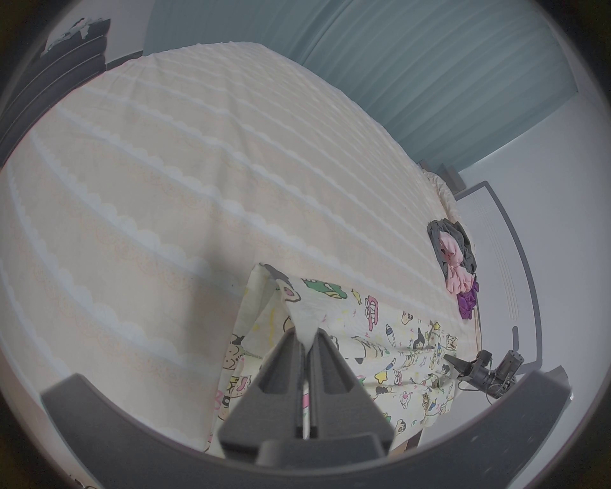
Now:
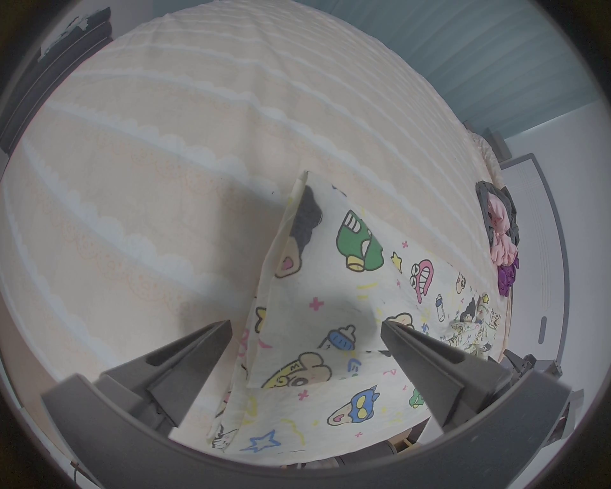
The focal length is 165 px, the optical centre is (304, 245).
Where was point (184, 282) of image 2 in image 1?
[170, 359]
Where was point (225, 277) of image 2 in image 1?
[201, 355]
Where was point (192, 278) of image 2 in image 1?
[176, 355]
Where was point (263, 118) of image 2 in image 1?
[223, 214]
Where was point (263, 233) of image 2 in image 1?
[226, 320]
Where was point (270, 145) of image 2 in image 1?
[229, 241]
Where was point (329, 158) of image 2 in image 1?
[279, 245]
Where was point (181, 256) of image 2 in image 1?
[166, 339]
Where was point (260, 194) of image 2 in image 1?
[222, 288]
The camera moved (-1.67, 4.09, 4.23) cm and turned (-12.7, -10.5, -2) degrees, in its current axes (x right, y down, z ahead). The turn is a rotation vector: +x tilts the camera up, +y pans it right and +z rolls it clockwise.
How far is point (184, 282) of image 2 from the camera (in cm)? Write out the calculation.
In image 1: (170, 359)
Lens distortion: too large to triangulate
Estimated depth ≈ 8.6 cm
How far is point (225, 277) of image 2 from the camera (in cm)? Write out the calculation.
In image 1: (201, 355)
Lens distortion: too large to triangulate
Estimated depth ≈ 9.6 cm
